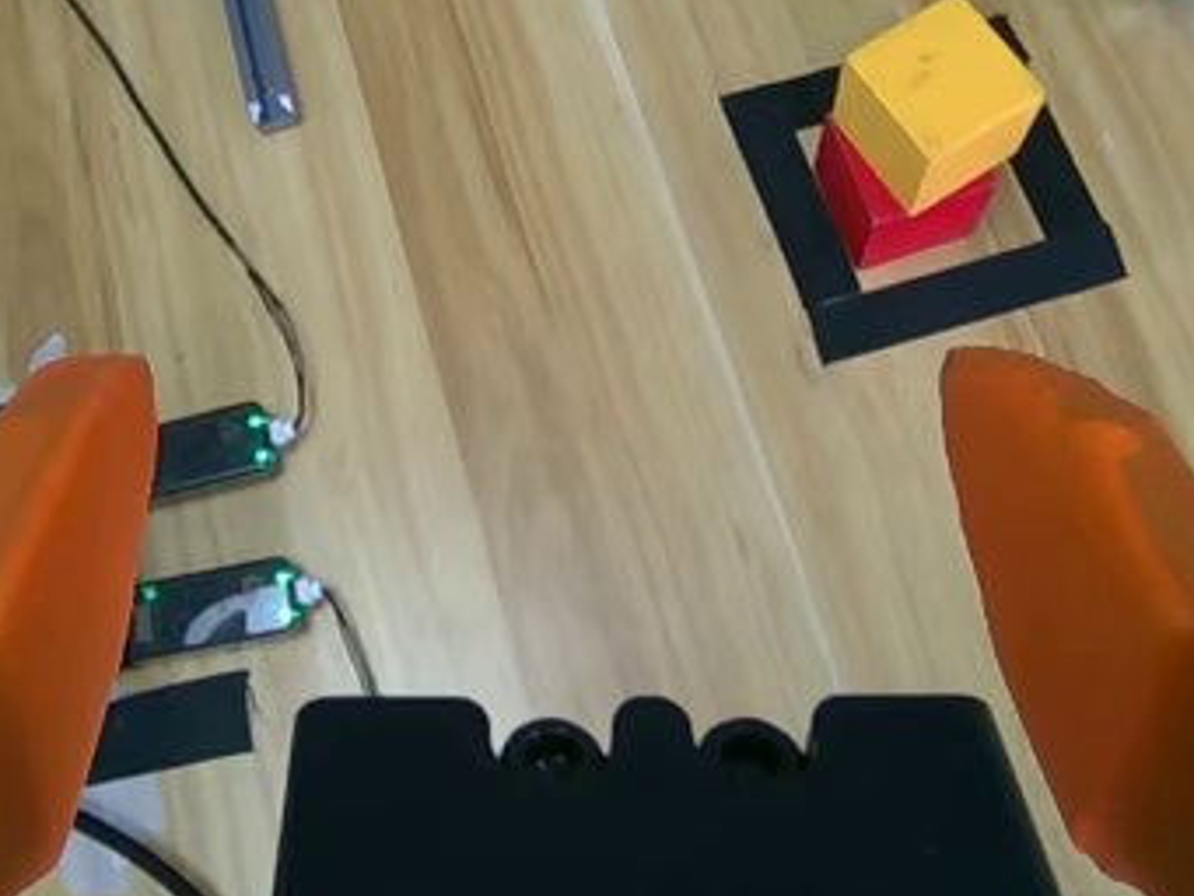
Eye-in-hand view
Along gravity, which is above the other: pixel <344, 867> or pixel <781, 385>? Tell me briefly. Pixel <344, 867> is higher.
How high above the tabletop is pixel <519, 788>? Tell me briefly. Its height is 0.346 m.
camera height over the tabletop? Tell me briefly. It's 0.426 m up.
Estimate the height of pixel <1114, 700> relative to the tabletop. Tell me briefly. It's 0.308 m up.
